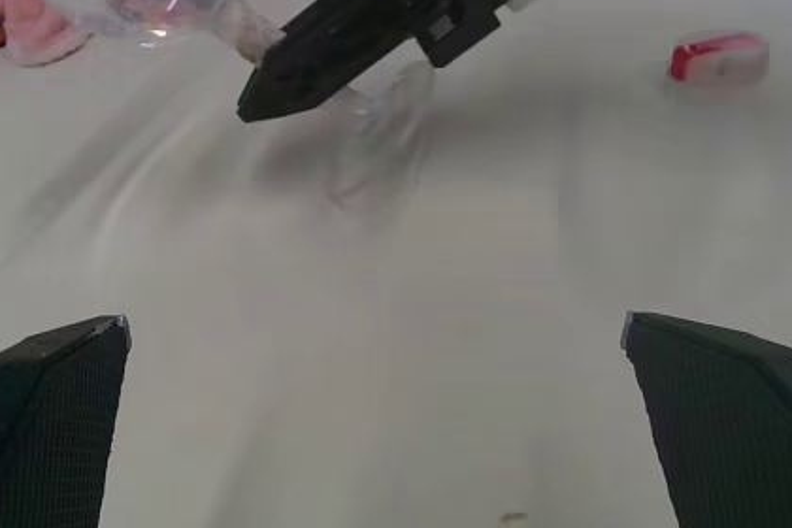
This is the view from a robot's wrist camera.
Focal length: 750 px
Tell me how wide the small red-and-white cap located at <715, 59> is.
2.3cm
